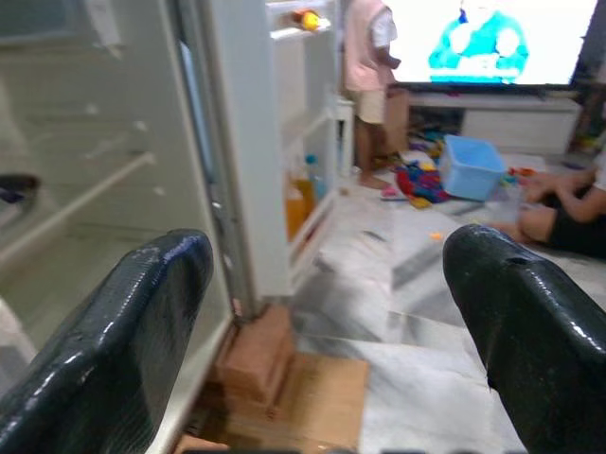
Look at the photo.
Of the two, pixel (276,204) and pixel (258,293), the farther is pixel (258,293).
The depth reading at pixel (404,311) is 1.187 meters.
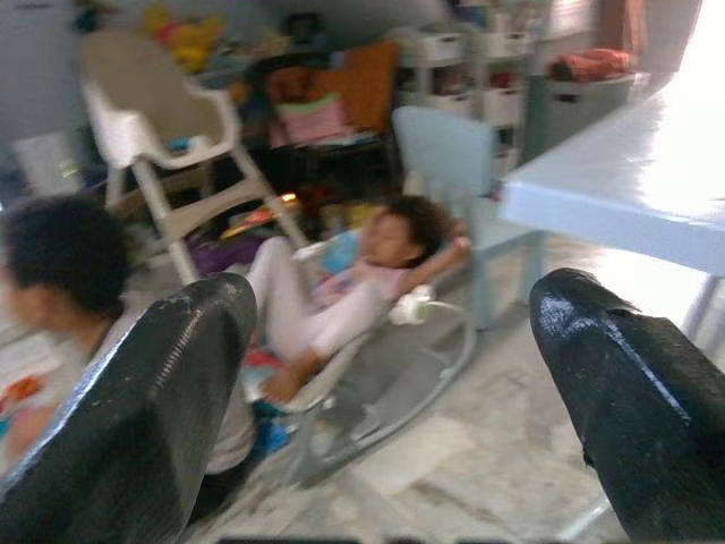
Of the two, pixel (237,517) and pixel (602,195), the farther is pixel (237,517).
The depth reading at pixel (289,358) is 1.031 meters.
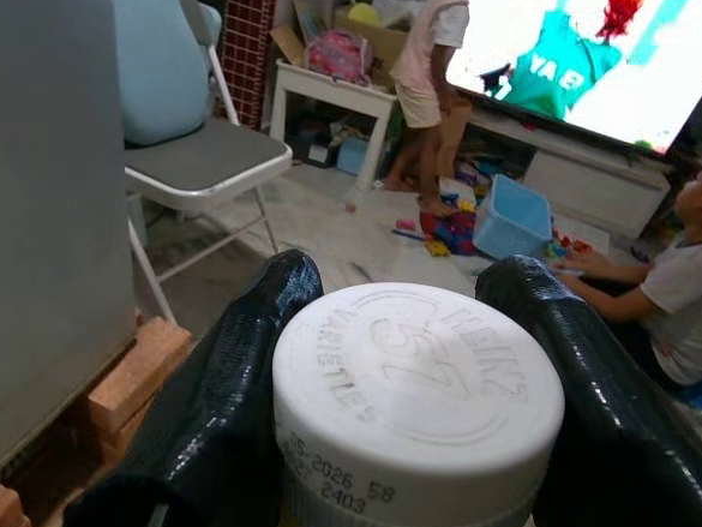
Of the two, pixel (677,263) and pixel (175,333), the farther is pixel (677,263).
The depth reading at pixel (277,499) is 0.068 meters.
